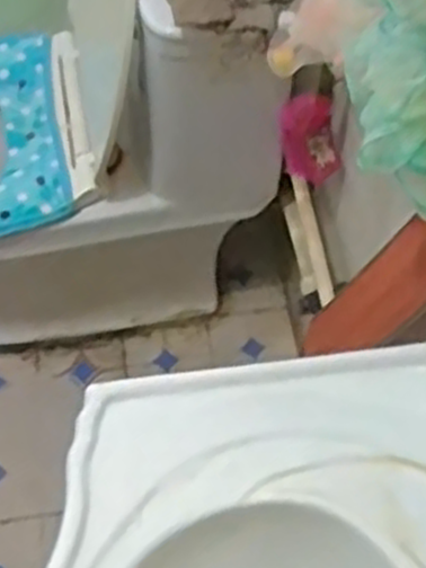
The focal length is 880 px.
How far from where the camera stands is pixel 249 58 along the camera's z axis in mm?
982

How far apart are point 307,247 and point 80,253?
474 mm

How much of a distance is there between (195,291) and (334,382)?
0.860m

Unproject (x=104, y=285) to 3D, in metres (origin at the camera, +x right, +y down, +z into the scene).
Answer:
(-0.190, 0.001, 1.545)

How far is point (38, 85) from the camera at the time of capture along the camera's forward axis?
134.0cm

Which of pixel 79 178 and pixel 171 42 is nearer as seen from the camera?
pixel 171 42

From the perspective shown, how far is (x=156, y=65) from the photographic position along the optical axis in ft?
3.174

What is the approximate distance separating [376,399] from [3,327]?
101.0 cm

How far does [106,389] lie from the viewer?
69.6 cm

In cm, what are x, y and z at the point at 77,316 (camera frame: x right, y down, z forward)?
(-23.9, 5.4, 156.6)

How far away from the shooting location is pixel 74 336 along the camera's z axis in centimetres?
156.7

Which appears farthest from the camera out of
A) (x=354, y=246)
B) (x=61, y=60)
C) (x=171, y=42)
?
(x=61, y=60)

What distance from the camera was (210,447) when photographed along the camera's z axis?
69.1 centimetres

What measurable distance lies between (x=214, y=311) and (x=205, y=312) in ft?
0.055

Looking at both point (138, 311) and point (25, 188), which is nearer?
point (25, 188)

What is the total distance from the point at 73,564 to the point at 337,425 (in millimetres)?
218

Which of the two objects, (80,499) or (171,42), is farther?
(171,42)

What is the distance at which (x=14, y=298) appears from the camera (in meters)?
1.570

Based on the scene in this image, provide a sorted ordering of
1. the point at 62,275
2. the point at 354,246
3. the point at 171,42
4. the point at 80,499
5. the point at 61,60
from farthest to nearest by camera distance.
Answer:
the point at 62,275 → the point at 61,60 → the point at 354,246 → the point at 171,42 → the point at 80,499

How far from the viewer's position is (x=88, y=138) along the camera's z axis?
1.274 metres

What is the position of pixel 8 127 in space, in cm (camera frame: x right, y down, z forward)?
(-31.6, -24.0, 133.3)

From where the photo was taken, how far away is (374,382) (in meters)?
0.707

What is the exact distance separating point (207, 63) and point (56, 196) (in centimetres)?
35.8
